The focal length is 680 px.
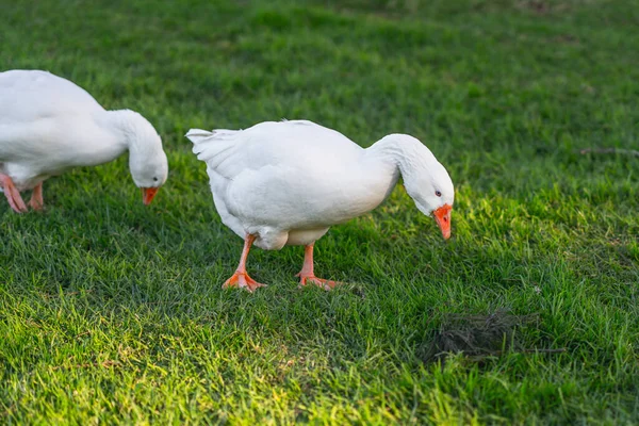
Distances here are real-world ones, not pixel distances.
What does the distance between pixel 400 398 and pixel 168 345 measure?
120 cm

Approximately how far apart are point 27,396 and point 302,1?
796cm

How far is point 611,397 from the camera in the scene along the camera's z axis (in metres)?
3.02

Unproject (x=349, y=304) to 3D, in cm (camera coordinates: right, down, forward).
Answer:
(16, 49, 370)

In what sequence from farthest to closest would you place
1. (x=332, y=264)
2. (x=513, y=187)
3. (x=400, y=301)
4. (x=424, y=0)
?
(x=424, y=0) > (x=513, y=187) > (x=332, y=264) > (x=400, y=301)

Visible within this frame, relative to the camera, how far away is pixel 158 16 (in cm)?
896

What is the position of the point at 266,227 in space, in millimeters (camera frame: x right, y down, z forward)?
(-301, 82, 3898)

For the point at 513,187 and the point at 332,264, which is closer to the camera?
the point at 332,264

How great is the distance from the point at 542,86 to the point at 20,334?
5785mm

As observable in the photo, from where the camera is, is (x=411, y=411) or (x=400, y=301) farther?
(x=400, y=301)

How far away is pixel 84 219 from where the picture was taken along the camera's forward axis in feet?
15.8

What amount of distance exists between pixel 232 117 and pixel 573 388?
4.40 metres

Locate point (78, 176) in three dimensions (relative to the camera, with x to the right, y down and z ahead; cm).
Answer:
(-193, -29, 546)

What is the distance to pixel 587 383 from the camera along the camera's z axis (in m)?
3.10

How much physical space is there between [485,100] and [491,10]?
3840mm

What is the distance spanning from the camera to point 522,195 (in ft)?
16.9

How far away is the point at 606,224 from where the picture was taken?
4.68 m

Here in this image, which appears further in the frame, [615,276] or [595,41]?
[595,41]

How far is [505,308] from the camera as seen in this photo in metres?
3.52

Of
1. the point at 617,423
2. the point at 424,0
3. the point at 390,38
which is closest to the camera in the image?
the point at 617,423

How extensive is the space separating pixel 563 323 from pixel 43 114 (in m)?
3.52

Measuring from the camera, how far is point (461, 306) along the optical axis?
3.63 meters

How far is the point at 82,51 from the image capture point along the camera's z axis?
25.3ft
